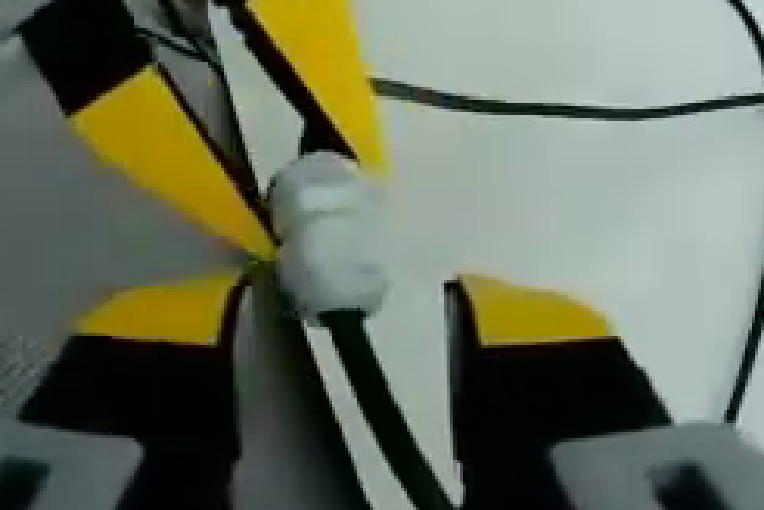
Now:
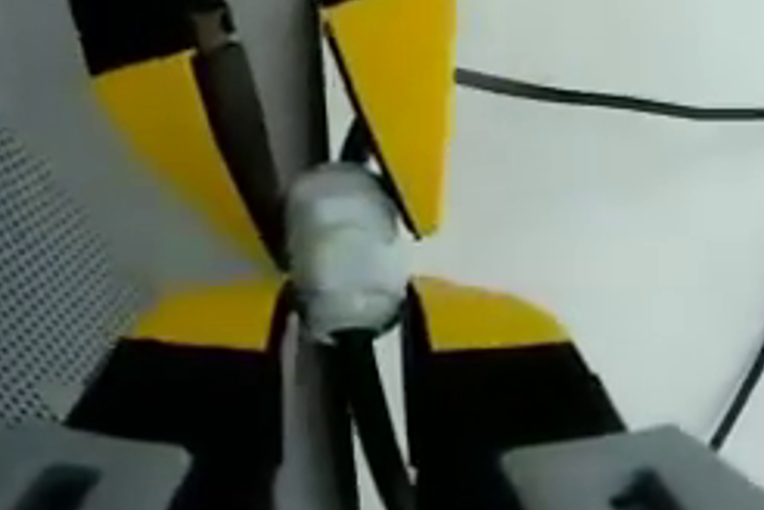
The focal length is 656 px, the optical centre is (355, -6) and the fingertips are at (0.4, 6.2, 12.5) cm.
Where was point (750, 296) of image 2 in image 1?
[730, 280]
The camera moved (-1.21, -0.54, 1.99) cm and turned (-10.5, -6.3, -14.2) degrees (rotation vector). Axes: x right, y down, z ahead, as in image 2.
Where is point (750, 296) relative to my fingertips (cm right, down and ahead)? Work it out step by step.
Match in image 1: (730, 280)
Lens distortion: too large to triangulate
Depth ≈ 25.4 cm
Right of the camera ≈ 19.3 cm
Down from the camera ≈ 14.8 cm
From the fingertips = (right, down, depth) - fingertips = (19.3, 14.8, 25.4) - (0.4, 6.2, 12.5) = (18.9, 8.6, 12.9) cm
Between the fingers? no
